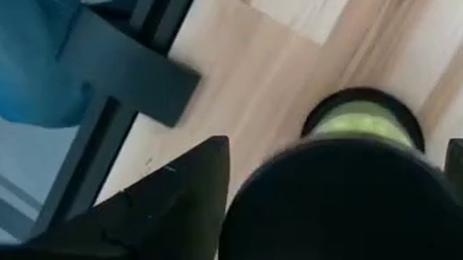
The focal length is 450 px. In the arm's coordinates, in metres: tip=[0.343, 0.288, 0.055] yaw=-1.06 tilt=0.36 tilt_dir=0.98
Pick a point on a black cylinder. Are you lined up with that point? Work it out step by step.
Black cylinder: pixel (353, 242)
Where the gripper would land: (341, 157)
Gap right in the picture ≈ 0.005 m
Gap up in the picture ≈ -0.006 m
Picture right, in the arm's axes = (cos(yaw), sin(yaw)) = (cos(-1.06), sin(-1.06)) = (0.489, -0.872)
Picture up, in the arm's axes = (-sin(yaw), cos(yaw)) = (0.872, 0.489)
Move = gap right · picture right + gap up · picture up = 0.005 · (0.489, -0.872) + (-0.006) · (0.872, 0.489) = (-0.003, -0.007) m
Goal = tip + move = (0.343, 0.288) + (-0.003, -0.007) = (0.340, 0.281) m
Distance to move = √((-0.003)² + (-0.007)²) = 0.008 m
Lined up (within 0.02 m)? 0.008 < 0.02, so yes
